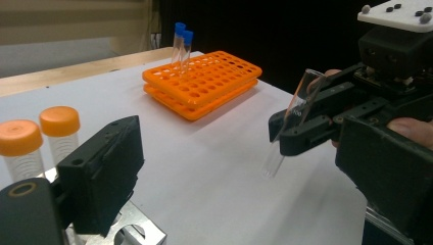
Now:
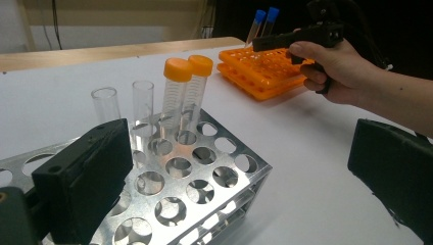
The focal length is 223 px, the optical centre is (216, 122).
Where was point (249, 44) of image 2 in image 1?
[176, 58]
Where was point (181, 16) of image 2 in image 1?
[126, 25]
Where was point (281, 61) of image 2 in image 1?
[213, 73]
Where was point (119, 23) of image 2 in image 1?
[56, 39]
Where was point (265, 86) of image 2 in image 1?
[192, 106]
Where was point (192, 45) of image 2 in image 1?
[123, 62]
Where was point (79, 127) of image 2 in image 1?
out of view
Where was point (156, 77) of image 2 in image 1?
hidden
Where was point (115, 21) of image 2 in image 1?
[50, 37]
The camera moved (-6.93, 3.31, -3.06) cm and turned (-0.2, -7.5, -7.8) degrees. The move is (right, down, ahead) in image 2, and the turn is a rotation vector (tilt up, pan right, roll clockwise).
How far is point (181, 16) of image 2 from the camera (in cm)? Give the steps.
In image 1: (126, 25)
Lens distortion: small
Corrected for the turn = (126, 25) rotated by (0.2, 7.5, 7.8) degrees = (171, 19)
Disparity in x = 171 − 181 = -10 px
Pixels from centre = 171 − 216 = -45 px
Depth = (focal length × move right − pixels from centre × move ahead) ÷ disparity = (223 × (-6.93) − (-45) × (-3.06)) ÷ (-10) = (-1545.39 − 137.7) ÷ (-10) = -1683.09 ÷ (-10) = 168.3 cm
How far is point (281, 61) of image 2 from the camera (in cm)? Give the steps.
In image 1: (213, 73)
Lens distortion: small
Corrected for the turn = (213, 73) rotated by (0.2, 7.5, 7.8) degrees = (249, 74)
Disparity in x = 249 − 281 = -32 px
Pixels from centre = 249 − 216 = 33 px
Depth = (focal length × move right − pixels from centre × move ahead) ÷ disparity = (223 × (-6.93) − 33 × (-3.06)) ÷ (-32) = (-1545.39 − (-100.98)) ÷ (-32) = -1444.41 ÷ (-32) = 45.1 cm
